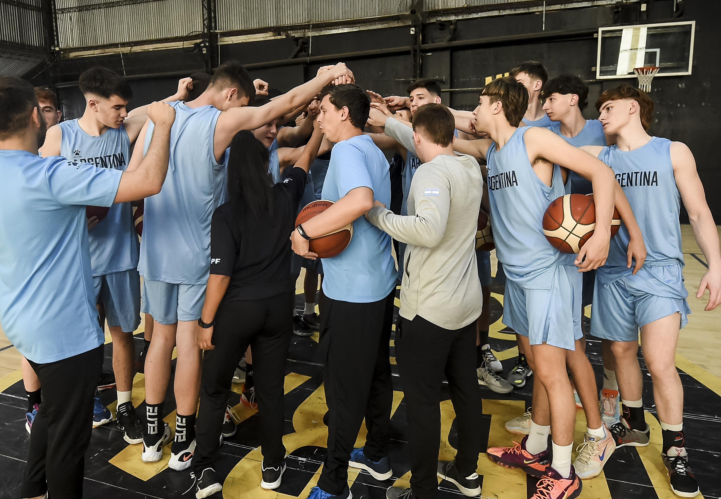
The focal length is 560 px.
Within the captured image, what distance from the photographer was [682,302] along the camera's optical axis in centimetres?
280

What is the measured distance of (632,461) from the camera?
117 inches

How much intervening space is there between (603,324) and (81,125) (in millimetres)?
3108

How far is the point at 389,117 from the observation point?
328cm

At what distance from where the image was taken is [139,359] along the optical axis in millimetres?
4408

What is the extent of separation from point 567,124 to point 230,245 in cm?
220

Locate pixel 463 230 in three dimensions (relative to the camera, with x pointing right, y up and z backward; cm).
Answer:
(43, 8, -238)

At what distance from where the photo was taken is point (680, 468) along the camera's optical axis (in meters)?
2.69

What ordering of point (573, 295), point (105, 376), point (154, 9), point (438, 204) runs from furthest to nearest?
point (154, 9), point (105, 376), point (573, 295), point (438, 204)

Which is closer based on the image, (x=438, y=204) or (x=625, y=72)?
(x=438, y=204)

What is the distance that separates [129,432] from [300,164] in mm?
1842

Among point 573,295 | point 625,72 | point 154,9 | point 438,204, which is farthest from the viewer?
point 154,9

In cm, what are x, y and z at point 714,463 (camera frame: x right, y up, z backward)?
(185, -112, -292)

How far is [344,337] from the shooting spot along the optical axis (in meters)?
2.47

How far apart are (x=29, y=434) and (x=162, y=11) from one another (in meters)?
14.7

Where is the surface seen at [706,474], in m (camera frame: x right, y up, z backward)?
(1.75, -1.14, -2.82)

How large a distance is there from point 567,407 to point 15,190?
241 centimetres

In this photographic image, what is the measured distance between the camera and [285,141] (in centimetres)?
408

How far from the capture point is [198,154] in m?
2.84

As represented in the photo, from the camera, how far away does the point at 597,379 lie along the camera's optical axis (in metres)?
4.05

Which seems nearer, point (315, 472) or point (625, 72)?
point (315, 472)

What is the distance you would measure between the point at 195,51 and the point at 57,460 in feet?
47.9

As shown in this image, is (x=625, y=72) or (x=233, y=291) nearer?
(x=233, y=291)
